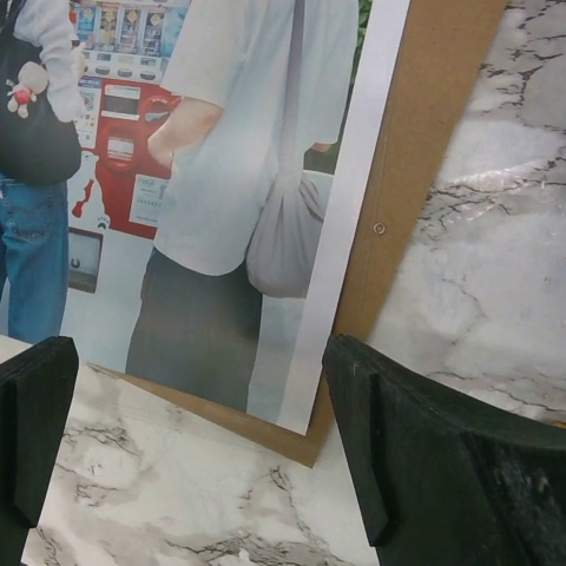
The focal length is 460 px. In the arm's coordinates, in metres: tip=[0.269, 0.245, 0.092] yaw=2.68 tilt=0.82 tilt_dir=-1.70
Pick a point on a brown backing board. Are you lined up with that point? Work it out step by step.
Brown backing board: pixel (449, 34)
Spot straight below the gripper: (256, 312)
Error right in the picture ~ 0.078 m
Error up in the picture ~ 0.111 m
Picture right, in the arm's axes = (cos(yaw), sin(yaw)) = (cos(2.68), sin(2.68)) = (-0.895, 0.445)
Picture up, in the arm's axes = (-sin(yaw), cos(yaw)) = (-0.445, -0.895)
Move = error right * picture right + error up * picture up = 0.078 * (-0.895, 0.445) + 0.111 * (-0.445, -0.895) = (-0.119, -0.065) m
New position = tip + move = (0.269, 0.245) + (-0.119, -0.065) = (0.150, 0.180) m
Length of the move = sqrt((-0.119)**2 + (-0.065)**2) = 0.136 m
Lined up (within 0.02 m)? 0.136 >= 0.02, so no
